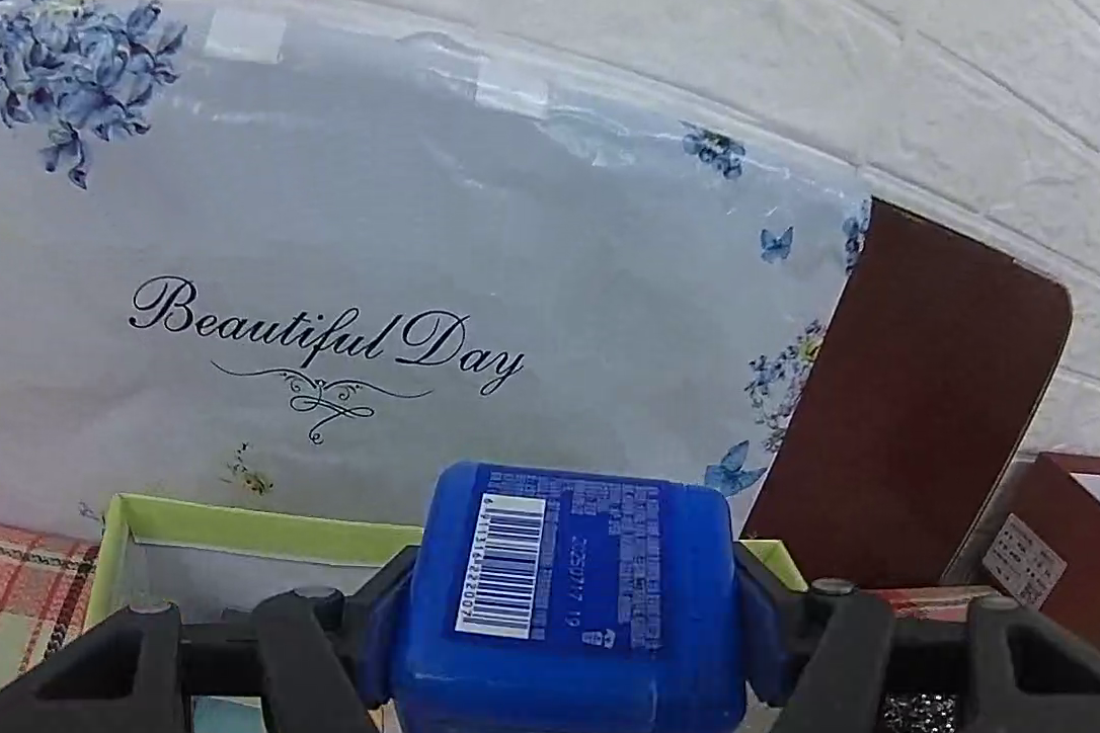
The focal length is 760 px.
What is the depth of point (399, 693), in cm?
10.5
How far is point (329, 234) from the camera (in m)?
0.284
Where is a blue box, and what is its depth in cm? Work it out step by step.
Location: (575, 591)
Edges: (397, 620), (738, 607)
Size in the image = √((738 − 397)² + (620 − 607)²) = 341 px
Physical size ≈ 5.6 cm
Depth = focal length × physical size ÷ size in the image = 760 × 5.6 ÷ 341 = 12.5 cm
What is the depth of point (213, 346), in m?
0.292
